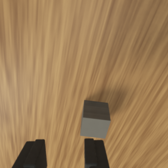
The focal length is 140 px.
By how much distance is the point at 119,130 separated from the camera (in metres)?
0.171

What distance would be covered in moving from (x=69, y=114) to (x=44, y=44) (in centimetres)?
8.1

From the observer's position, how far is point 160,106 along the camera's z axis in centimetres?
14.8

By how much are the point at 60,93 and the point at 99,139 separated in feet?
0.274

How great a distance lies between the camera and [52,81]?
138 mm

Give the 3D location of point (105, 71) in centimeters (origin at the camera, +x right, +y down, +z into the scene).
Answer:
(2.0, -1.2, 13.0)

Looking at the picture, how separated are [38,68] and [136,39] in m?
0.089

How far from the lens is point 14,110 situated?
6.33 inches

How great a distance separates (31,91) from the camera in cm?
14.6

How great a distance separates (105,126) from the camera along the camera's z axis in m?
0.131

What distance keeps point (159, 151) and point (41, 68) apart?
0.607ft

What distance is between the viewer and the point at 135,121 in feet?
0.531

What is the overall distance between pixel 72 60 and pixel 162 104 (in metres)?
0.103

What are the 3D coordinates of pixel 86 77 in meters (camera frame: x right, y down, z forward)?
(0.002, -0.006, 0.134)

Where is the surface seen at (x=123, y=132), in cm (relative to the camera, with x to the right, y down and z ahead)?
(4.8, 5.9, 17.2)

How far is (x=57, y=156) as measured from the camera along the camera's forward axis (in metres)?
0.205

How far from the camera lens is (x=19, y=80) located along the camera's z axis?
0.139 m
